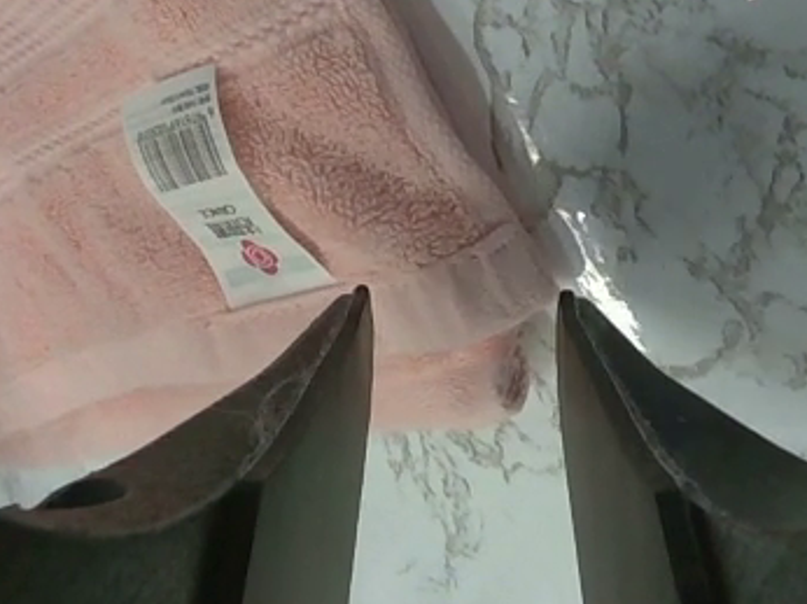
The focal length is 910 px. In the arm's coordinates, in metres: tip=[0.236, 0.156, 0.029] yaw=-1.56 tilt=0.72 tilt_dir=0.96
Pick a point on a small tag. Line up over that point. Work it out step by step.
Small tag: at (225, 213)
Going straight down, the gripper lands at: (496, 290)
Error right in the picture ≈ -0.056 m
Error up in the picture ≈ 0.003 m
Picture right, in the arm's axes = (cos(yaw), sin(yaw)) = (cos(-1.56), sin(-1.56)) = (0.011, -1.000)
Picture up, in the arm's axes = (-sin(yaw), cos(yaw)) = (1.000, 0.011)
Move = error right × picture right + error up × picture up = -0.056 × (0.011, -1.000) + 0.003 × (1.000, 0.011) = (0.002, 0.056) m
New position = tip + move = (0.236, 0.156) + (0.002, 0.056) = (0.238, 0.212) m
Length of the move = √(0.002² + 0.056²) = 0.056 m
Already lined up (within 0.02 m)? 0.056 ≥ 0.02, so no
